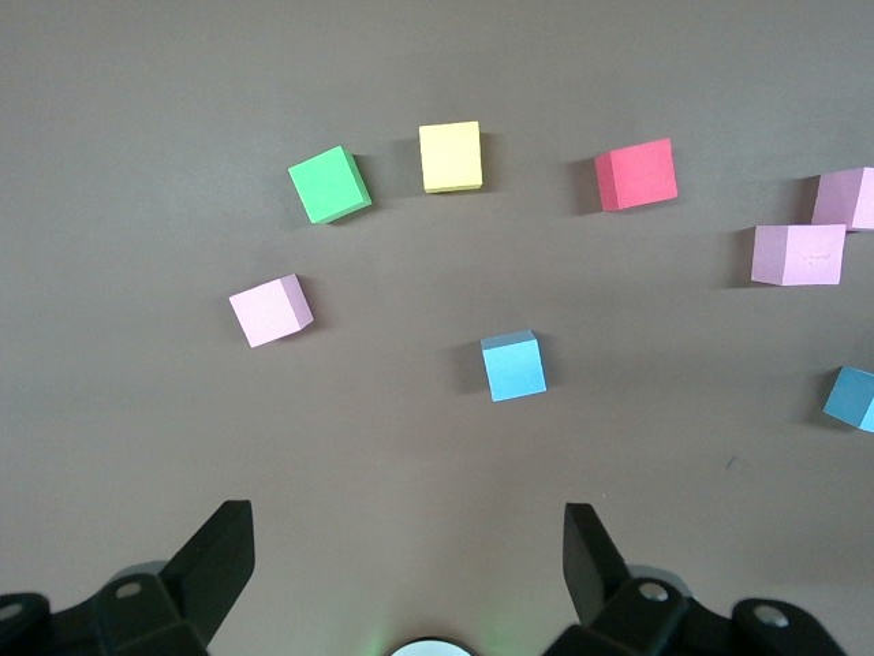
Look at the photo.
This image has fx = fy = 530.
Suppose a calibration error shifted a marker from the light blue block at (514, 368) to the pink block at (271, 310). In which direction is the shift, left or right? left
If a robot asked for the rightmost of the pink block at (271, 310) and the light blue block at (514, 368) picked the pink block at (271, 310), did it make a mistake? yes
